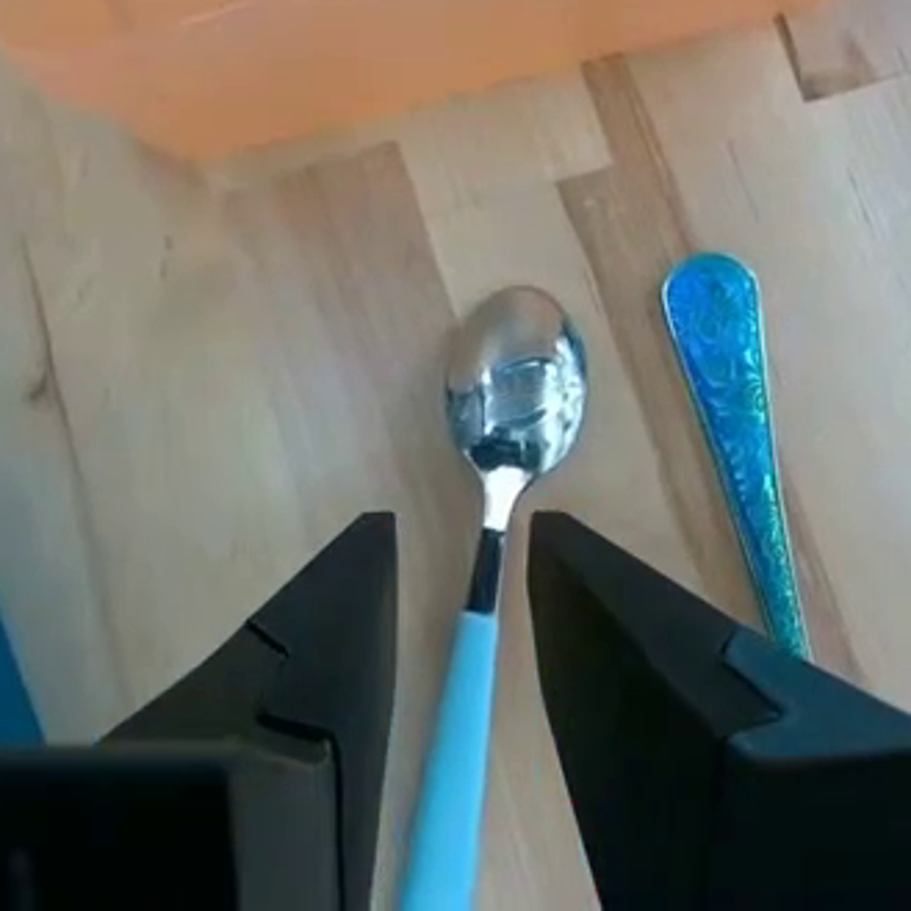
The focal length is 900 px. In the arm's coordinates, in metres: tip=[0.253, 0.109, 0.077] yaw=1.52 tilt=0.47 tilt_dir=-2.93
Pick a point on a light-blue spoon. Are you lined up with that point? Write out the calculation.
Light-blue spoon: at (502, 469)
Going straight down, the gripper lands at: (500, 532)
Gap right in the image ≈ 0.000 m
Gap up in the image ≈ 0.013 m
Image right, in the arm's axes = (cos(yaw), sin(yaw)) = (cos(1.52), sin(1.52)) = (0.051, 0.999)
Image up, in the arm's axes = (-sin(yaw), cos(yaw)) = (-0.999, 0.051)
Move = gap right × image right + gap up × image up = 0.000 × (0.051, 0.999) + 0.013 × (-0.999, 0.051) = (-0.013, 0.001) m
Target = tip + move = (0.253, 0.109) + (-0.013, 0.001) = (0.240, 0.110) m
Length of the move = √((-0.013)² + 0.001²) = 0.013 m
Lined up (within 0.02 m)? 0.013 < 0.02, so yes
